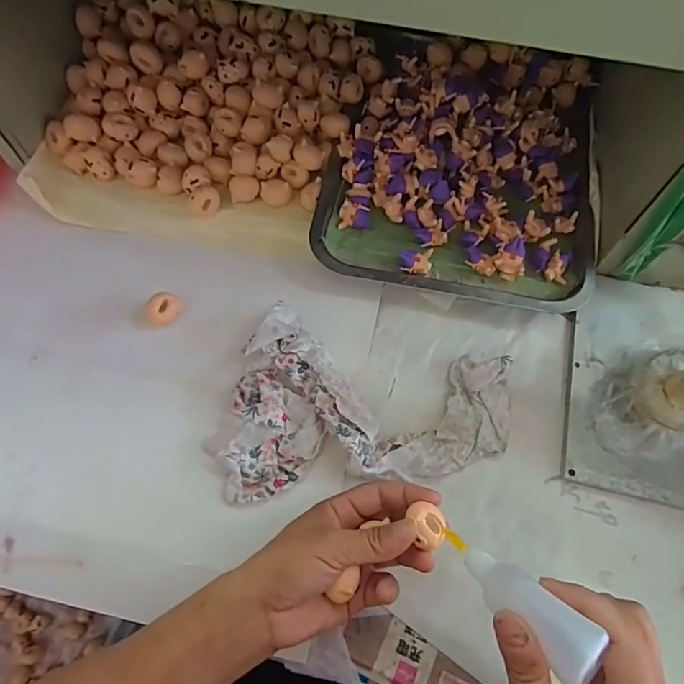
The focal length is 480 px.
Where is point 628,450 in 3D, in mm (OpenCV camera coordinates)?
(230, 87, 370)

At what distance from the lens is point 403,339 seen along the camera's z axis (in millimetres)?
432

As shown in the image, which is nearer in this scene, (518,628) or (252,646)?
(518,628)

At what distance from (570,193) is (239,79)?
1.139 ft

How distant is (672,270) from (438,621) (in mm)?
374

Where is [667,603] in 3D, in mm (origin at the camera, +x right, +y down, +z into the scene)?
(238, 192, 334)

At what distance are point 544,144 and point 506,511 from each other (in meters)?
0.368

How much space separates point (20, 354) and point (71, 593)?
0.660 ft

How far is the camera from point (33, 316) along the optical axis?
440 millimetres

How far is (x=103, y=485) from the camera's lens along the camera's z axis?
381 mm

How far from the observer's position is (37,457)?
391 mm

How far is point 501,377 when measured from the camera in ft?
1.353

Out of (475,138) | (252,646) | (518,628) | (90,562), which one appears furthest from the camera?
(475,138)

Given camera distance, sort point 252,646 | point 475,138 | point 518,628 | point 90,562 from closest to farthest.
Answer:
point 518,628 → point 252,646 → point 90,562 → point 475,138

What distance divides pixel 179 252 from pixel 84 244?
0.272 ft

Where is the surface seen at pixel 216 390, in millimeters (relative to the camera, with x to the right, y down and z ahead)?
(-104, 41, 407)

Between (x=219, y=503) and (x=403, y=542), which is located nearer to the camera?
(x=403, y=542)

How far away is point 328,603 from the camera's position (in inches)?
12.17

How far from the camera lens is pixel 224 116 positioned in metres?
0.483

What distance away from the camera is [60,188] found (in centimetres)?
47.0

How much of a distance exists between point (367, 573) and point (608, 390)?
249 millimetres

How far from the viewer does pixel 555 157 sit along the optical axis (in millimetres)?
490

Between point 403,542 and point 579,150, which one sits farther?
point 579,150
